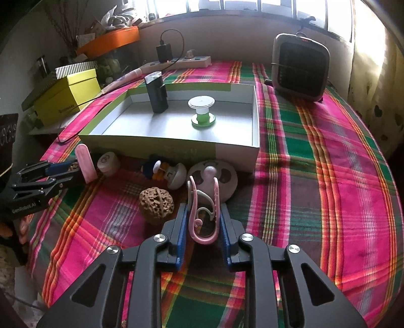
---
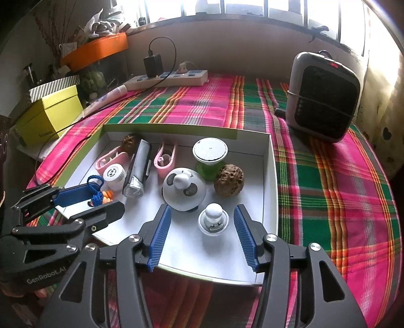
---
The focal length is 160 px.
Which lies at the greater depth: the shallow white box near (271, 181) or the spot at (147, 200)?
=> spot at (147, 200)
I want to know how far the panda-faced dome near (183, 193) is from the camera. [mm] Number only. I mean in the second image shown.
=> 136
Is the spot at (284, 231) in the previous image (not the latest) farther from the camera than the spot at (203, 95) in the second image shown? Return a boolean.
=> false
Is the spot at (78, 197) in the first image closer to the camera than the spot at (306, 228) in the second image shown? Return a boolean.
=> false
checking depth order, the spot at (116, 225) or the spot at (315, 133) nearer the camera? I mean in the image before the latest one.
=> spot at (116, 225)
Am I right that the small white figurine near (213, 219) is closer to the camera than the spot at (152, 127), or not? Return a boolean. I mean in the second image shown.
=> true
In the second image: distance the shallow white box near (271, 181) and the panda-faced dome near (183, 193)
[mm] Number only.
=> 80
